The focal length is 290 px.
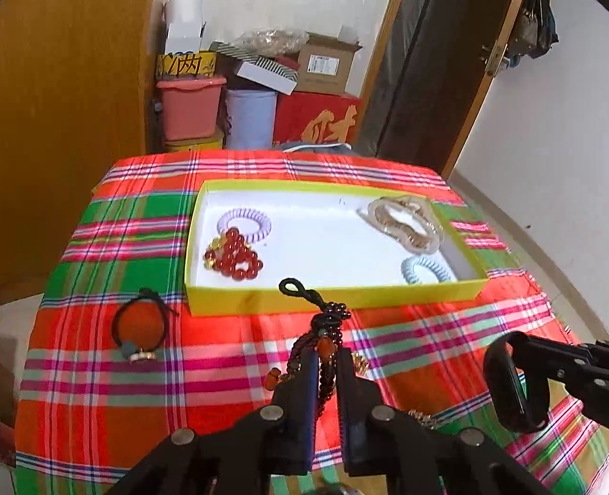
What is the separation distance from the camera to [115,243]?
0.808 feet

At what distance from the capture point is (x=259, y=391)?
0.170 metres

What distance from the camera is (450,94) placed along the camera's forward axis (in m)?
1.666

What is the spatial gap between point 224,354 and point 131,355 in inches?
2.61

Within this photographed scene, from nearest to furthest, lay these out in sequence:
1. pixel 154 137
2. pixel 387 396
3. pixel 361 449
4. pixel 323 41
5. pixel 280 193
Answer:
pixel 361 449, pixel 387 396, pixel 280 193, pixel 154 137, pixel 323 41

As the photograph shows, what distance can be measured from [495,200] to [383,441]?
82.20 inches

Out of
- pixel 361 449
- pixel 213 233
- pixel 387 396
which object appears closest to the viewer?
pixel 361 449

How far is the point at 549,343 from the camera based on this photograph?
126 mm

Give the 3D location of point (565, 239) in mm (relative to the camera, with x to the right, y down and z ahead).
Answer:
(1541, -109, 1205)

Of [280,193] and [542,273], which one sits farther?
[542,273]

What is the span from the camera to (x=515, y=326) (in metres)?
0.249

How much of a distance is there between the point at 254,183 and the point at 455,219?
0.301 m

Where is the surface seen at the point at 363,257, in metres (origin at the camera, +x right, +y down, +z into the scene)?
(0.059, 0.010, 0.286)

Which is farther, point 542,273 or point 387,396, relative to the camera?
point 542,273

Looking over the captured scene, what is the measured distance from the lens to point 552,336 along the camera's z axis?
0.811 ft

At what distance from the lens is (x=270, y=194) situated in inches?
12.49

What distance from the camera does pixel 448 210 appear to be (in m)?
0.417

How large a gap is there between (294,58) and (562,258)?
70.30 inches

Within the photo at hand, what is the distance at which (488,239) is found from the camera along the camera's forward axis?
376 millimetres

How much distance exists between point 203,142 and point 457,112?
5.518 feet

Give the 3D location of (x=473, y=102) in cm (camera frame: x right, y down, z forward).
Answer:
(68.9, -64.2, 96.3)

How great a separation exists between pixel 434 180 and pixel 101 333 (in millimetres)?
543

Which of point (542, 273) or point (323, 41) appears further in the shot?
point (542, 273)
